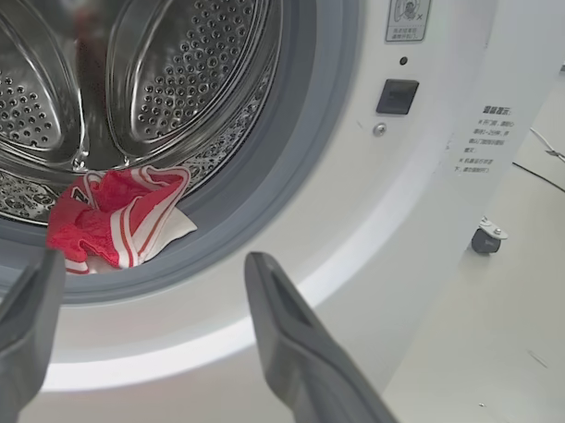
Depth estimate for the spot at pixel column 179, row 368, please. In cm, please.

About 35.0 cm.

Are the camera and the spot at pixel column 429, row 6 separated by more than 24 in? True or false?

False.

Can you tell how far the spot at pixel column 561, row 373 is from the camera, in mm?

Maybe 865 mm.

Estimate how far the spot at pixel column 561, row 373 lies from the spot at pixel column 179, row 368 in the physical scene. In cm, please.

Just about 75.9 cm.

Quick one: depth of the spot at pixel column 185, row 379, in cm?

Roughly 35.6 cm from the viewpoint.

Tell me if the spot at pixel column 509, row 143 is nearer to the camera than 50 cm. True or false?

True.

